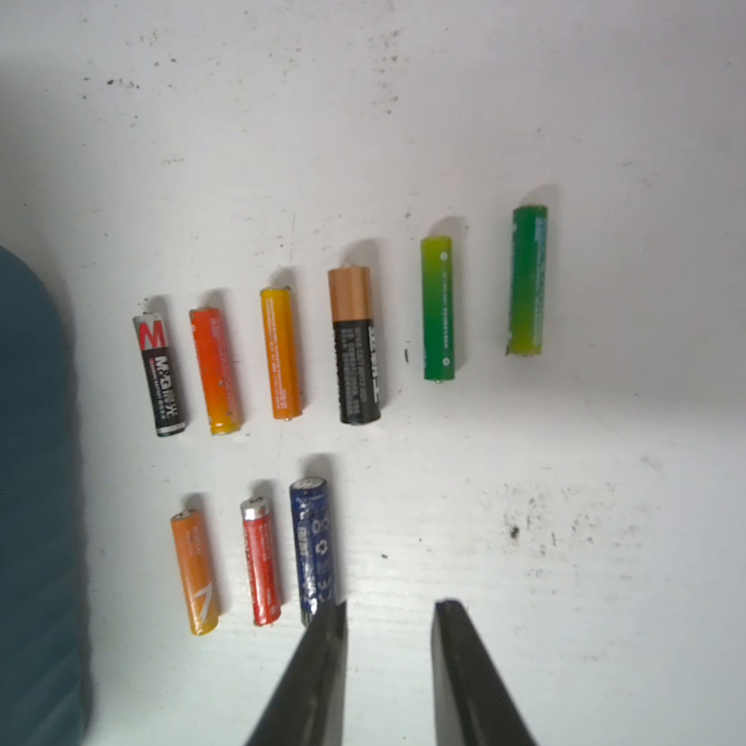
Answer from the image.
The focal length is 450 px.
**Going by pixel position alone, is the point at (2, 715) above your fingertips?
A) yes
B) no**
B

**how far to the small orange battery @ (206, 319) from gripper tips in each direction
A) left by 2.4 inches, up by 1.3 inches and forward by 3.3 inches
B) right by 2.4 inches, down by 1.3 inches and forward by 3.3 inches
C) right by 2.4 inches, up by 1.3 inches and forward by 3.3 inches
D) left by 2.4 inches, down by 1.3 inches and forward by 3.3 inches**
A

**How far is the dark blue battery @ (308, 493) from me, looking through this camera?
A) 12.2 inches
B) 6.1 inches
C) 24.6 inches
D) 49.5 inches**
B

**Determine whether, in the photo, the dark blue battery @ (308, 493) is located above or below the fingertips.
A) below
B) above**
B

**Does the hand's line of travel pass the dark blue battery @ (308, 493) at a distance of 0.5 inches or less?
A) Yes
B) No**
B

